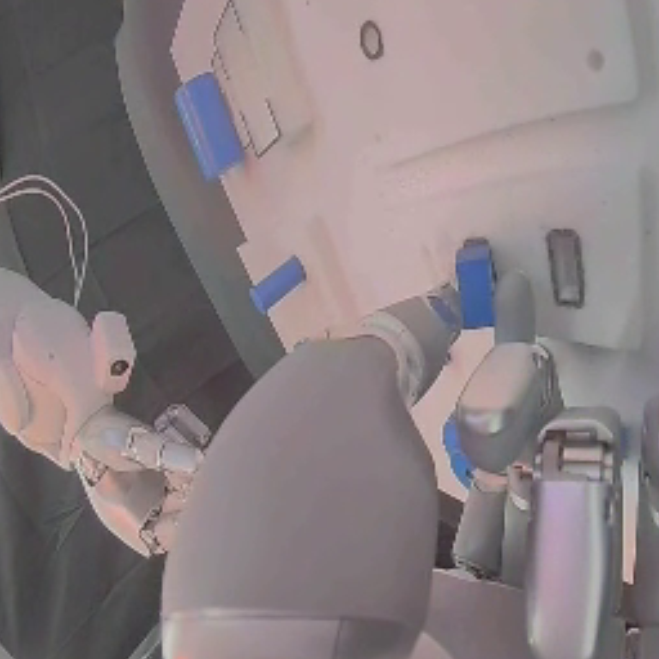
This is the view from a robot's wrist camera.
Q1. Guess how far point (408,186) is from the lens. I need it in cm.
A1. About 14.4 cm from the camera.

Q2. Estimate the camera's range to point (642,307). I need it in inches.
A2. Looks like 3.0 in.

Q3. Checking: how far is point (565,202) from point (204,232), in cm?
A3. Close to 45.2 cm.

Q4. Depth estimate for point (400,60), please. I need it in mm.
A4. 113 mm or so.

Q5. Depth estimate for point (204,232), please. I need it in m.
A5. Close to 0.466 m.

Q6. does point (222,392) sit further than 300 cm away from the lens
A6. nope

